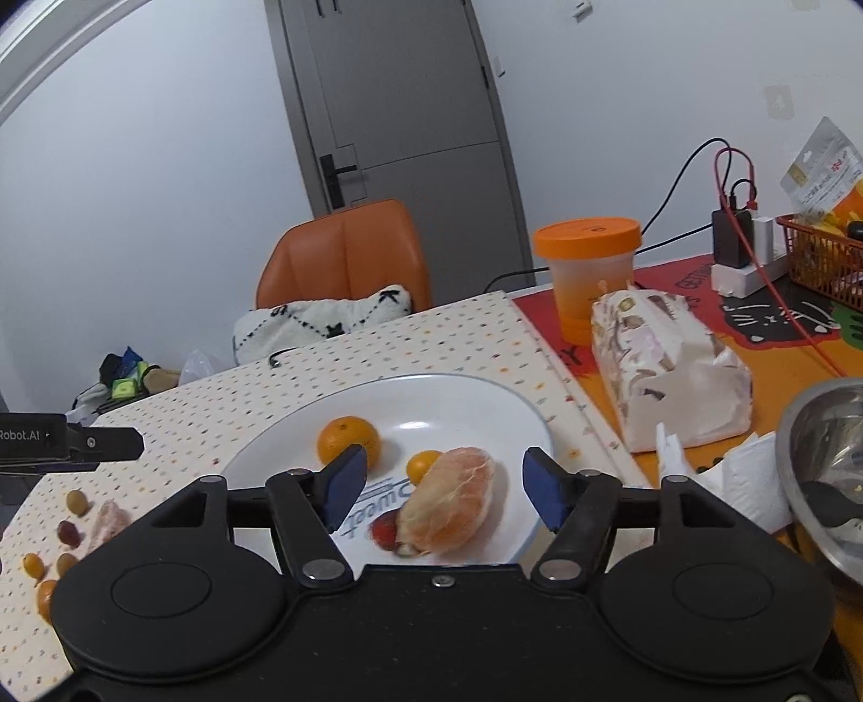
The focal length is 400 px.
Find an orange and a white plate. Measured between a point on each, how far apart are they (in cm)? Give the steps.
Orange: pixel (343, 432), depth ≈ 24.2 cm
White plate: pixel (418, 413), depth ≈ 27.7 cm
Gap in the image plane ≈ 4.5 cm
Depth gap = 27.7 − 24.2 = 3.5 cm
Distance = √(gap in the image plane² + depth gap²) = √(4.5² + 3.5²) = 5.7 cm
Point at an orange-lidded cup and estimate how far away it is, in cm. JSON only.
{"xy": [588, 254], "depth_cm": 30.7}
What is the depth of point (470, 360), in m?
0.379
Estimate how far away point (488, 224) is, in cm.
168.5
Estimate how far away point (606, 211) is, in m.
1.023
